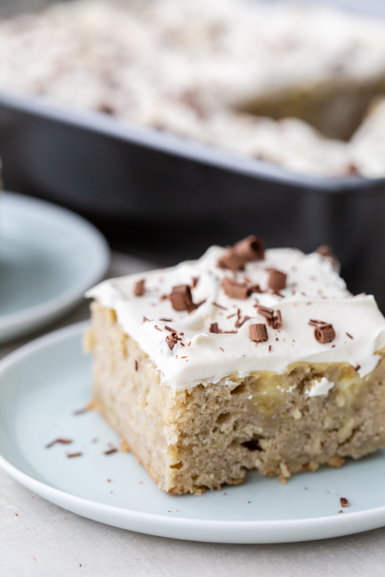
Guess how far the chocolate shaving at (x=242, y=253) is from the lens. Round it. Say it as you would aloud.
Thirty-one centimetres
